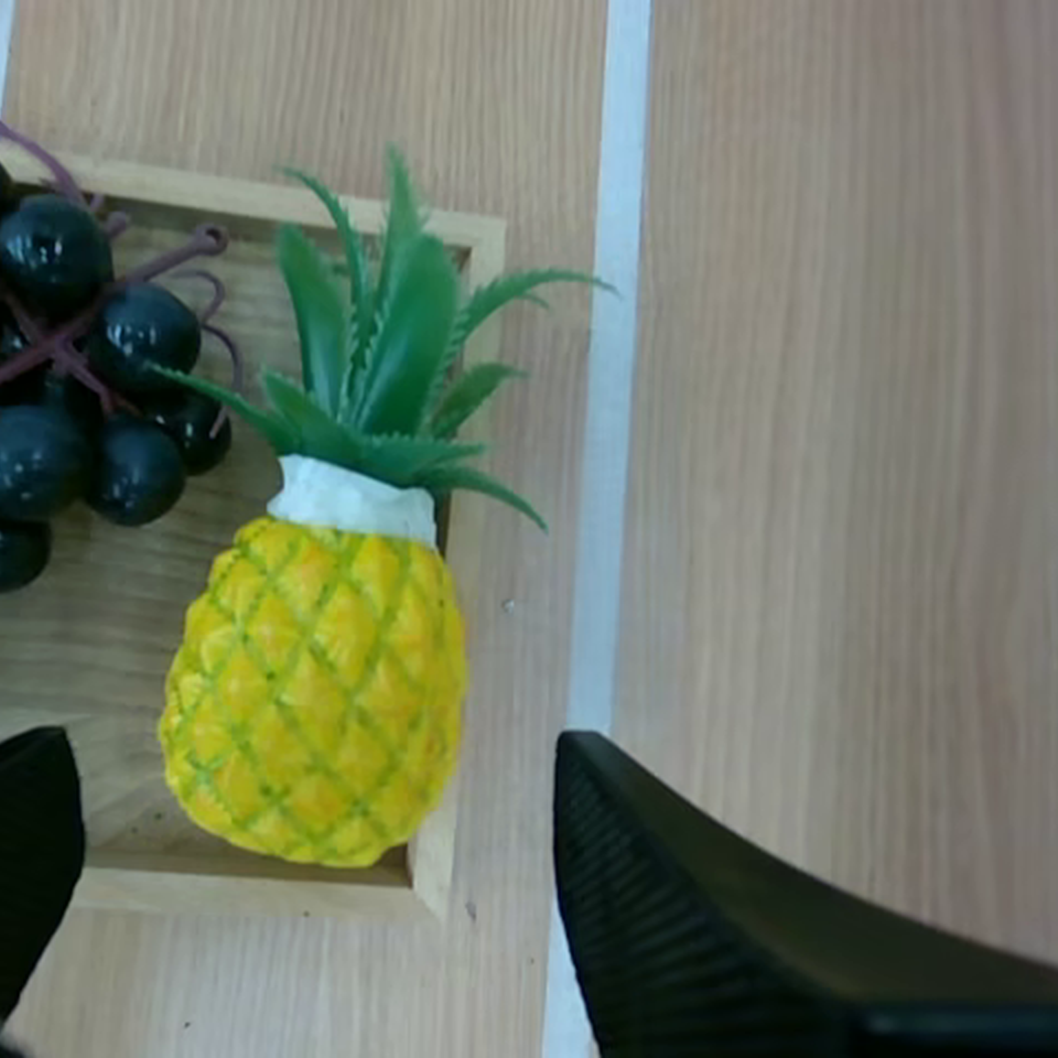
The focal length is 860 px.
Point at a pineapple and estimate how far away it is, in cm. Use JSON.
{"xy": [316, 677], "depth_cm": 14.3}
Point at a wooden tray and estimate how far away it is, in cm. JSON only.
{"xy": [71, 651], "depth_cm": 19.3}
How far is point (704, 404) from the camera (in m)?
0.22
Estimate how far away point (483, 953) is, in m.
0.21
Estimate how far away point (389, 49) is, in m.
0.22
